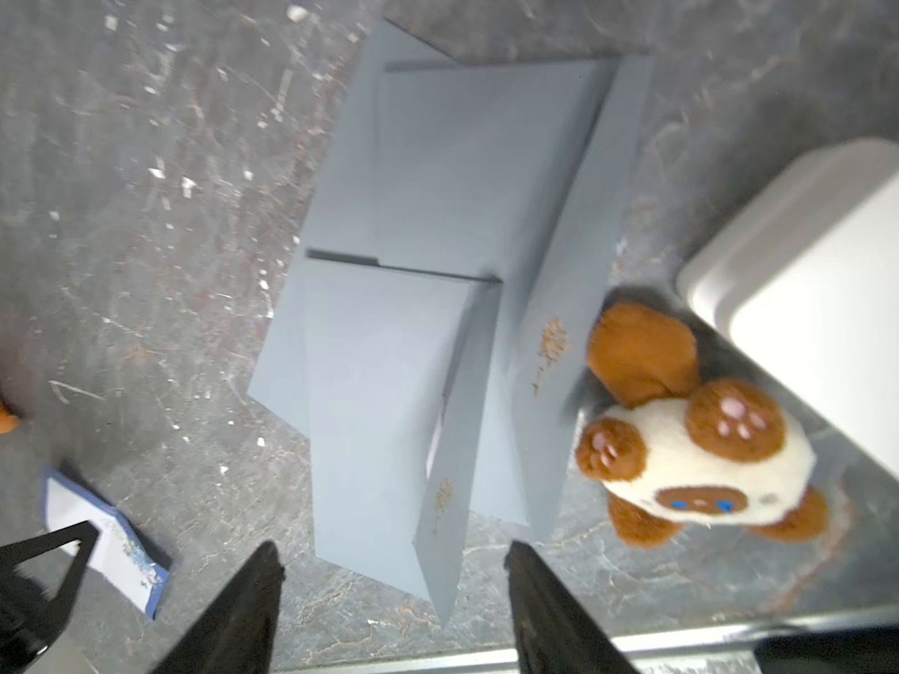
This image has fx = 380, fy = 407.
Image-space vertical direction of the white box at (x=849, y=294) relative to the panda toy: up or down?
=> up
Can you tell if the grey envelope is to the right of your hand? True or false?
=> true
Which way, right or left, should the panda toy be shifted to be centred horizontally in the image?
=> left
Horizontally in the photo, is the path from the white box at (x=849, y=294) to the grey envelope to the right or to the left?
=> left
